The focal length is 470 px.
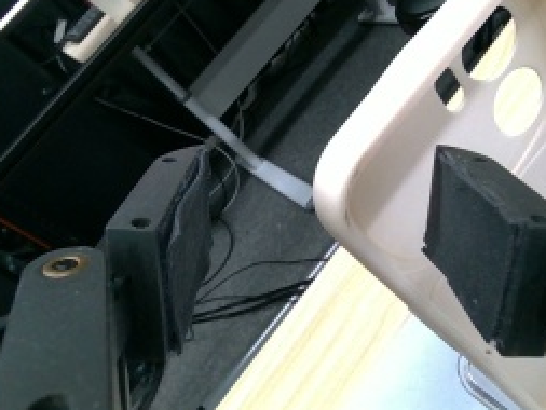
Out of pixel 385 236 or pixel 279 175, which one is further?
pixel 279 175

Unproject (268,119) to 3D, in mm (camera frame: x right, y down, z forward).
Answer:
(-16, -335, 1831)

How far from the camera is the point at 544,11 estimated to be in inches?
4.35

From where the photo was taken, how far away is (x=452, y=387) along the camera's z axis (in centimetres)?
22.4

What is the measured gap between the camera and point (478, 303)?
3.29 inches

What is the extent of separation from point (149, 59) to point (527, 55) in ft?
4.50

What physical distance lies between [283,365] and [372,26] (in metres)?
1.65

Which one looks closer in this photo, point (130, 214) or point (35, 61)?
point (130, 214)

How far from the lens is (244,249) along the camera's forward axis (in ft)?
4.88

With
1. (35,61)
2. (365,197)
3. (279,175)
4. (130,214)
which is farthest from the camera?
(279,175)

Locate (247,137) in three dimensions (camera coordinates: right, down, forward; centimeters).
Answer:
(-10.1, -27.1, 186.4)

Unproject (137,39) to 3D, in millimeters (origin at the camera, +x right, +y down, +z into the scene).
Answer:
(-238, -290, 817)

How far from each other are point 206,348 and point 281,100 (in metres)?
0.99

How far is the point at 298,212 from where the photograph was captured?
1415mm

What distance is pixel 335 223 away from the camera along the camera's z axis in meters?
0.10

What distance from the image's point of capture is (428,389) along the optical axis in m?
0.23

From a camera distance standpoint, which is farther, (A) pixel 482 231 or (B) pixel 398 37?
(B) pixel 398 37

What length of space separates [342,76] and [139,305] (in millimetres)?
1693

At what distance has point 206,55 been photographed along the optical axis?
1718 millimetres

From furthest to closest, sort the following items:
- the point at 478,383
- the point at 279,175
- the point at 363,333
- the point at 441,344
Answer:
the point at 279,175, the point at 363,333, the point at 441,344, the point at 478,383

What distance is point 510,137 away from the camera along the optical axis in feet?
0.41

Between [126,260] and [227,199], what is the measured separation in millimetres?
1646

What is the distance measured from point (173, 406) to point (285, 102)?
113.2cm
